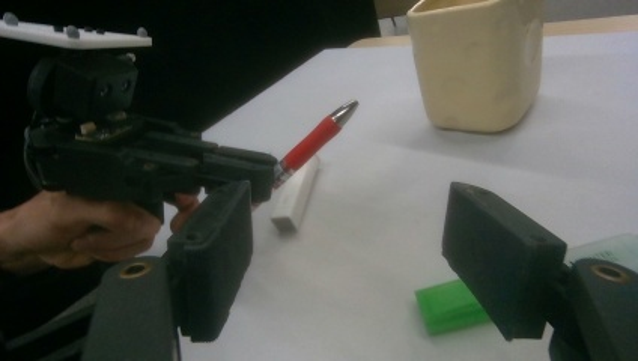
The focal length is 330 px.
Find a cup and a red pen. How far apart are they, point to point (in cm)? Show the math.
Cup: pixel (477, 36), depth: about 23.2 cm
Red pen: pixel (327, 130), depth: about 18.7 cm
Offset across the image: about 13.1 cm
Depth offset = 23.2 - 18.7 = 4.5 cm
Straight-line distance = sqrt(offset across the image^2 + depth offset^2) = sqrt(13.1^2 + 4.5^2) = 13.9 cm
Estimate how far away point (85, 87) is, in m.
0.18
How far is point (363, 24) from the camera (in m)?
1.41
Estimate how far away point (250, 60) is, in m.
1.31
